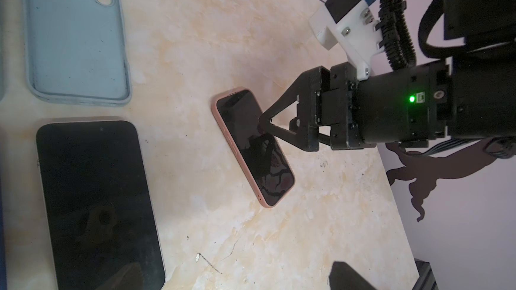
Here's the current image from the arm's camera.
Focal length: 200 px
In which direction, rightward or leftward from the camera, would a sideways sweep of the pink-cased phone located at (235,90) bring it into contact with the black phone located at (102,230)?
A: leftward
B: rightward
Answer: A
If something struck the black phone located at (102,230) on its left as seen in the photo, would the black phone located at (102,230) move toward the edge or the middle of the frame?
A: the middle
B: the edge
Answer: A
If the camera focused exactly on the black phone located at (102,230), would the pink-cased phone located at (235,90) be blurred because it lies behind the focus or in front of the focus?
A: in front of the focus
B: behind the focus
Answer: B
